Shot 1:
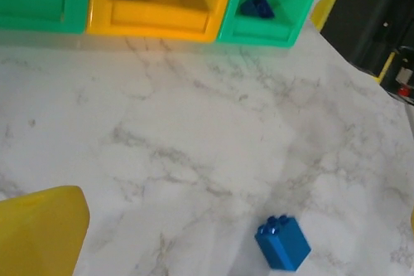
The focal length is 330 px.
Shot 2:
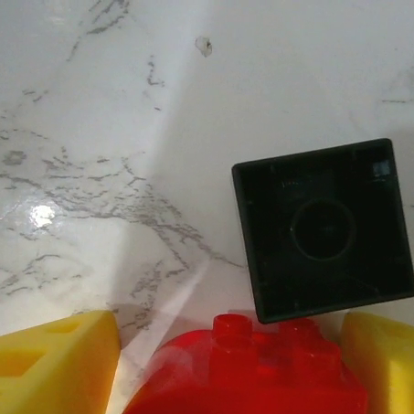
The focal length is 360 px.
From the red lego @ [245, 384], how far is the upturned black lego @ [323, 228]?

~0.033 meters

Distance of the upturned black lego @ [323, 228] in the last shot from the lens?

The camera is 0.072 meters from the upturned black lego @ [323, 228] in the last shot.

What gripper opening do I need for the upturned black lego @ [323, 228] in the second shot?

0.031 meters wide.

